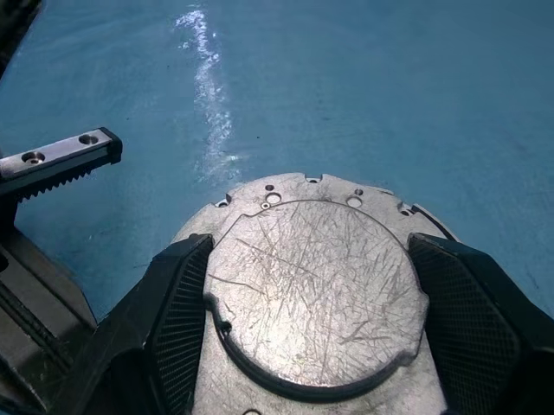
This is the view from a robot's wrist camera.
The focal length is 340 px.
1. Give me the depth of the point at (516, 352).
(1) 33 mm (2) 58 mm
(2)
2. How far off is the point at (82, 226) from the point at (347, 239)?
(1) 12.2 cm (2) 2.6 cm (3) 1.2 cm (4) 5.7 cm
(1)
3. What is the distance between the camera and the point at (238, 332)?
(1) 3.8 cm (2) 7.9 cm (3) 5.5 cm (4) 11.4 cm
(2)
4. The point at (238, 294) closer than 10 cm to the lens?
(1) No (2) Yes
(2)
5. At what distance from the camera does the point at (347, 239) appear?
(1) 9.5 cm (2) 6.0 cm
(1)
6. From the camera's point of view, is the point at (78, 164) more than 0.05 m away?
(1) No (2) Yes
(2)
